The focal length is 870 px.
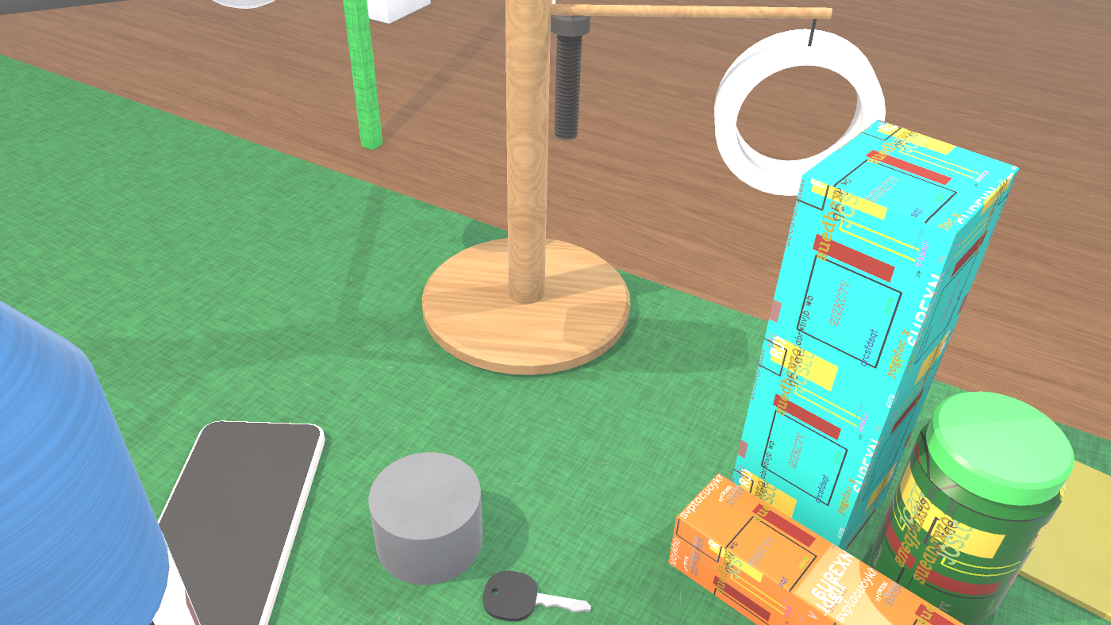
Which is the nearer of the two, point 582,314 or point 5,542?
point 5,542

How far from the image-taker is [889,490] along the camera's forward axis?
52.0cm

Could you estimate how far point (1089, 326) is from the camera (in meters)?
1.694

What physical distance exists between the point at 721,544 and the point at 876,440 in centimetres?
9.2

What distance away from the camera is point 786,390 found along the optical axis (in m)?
0.431

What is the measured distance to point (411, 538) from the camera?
43.8 cm

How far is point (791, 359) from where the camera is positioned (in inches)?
16.50

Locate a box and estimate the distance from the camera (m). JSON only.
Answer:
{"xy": [863, 320], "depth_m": 0.381}

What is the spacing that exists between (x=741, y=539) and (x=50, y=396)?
0.325m

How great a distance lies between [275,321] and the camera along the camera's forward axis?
0.628 metres

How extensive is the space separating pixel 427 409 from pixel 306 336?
11.7cm

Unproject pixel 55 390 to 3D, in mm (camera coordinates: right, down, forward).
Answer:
(-129, 20, 225)

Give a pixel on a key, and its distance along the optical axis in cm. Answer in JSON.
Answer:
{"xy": [521, 597], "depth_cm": 45.4}

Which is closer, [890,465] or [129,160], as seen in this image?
[890,465]

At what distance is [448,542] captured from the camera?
44.5 centimetres

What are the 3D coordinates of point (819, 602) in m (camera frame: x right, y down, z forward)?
(0.125, 0.137, 0.412)

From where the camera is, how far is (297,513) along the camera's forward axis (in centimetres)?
48.7

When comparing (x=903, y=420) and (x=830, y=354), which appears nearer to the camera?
(x=830, y=354)

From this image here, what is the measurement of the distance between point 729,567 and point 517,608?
4.36 inches
